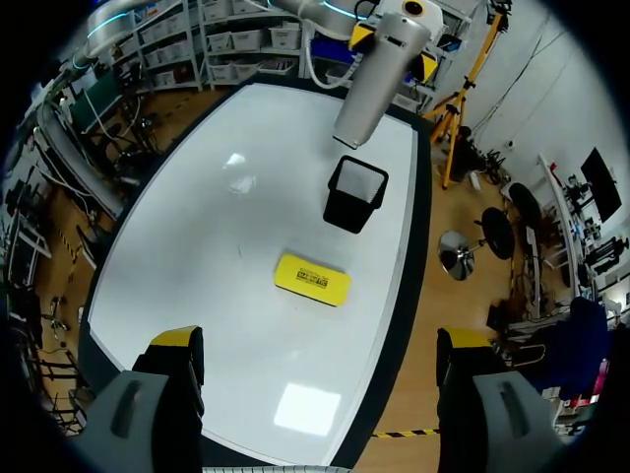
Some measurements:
From the lens, the eraser at (310,280) is about 30 cm away.
As for pixel (190,102) and pixel (223,229), the farther away is pixel (190,102).
The camera sees pixel (218,296) at a depth of 30 cm.
The z-distance from the camera to pixel (339,237) is 36 cm.
In this image, the depth of pixel (288,241) is roughly 35 cm.
The eraser at (310,280) lies at a distance from pixel (190,102) of about 259 cm.
The actual distance between pixel (218,296) and pixel (290,66) is close to 212 cm.
